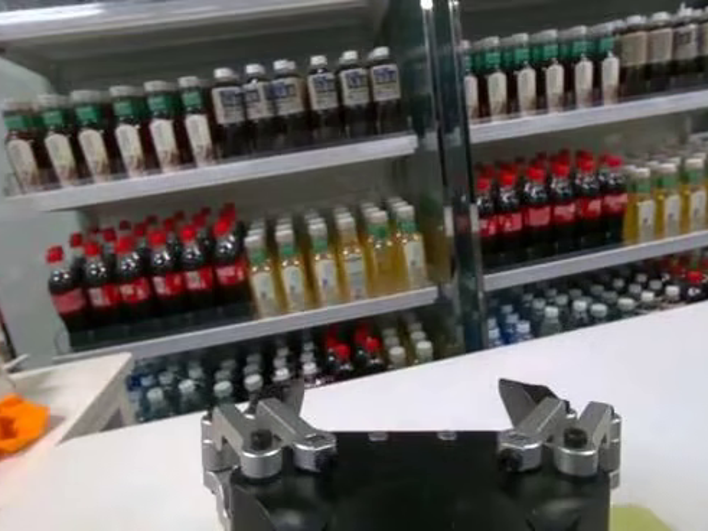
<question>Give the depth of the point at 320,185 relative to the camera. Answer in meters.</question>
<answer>~1.385 m</answer>
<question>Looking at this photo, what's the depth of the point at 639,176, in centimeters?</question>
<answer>~116.3 cm</answer>
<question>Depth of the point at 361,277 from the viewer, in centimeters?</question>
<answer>~112.5 cm</answer>
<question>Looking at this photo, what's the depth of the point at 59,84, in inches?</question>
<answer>~49.6 in</answer>
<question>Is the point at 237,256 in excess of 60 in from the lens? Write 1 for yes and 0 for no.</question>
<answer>0</answer>
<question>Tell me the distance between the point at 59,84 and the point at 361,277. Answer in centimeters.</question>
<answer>~94.1 cm</answer>
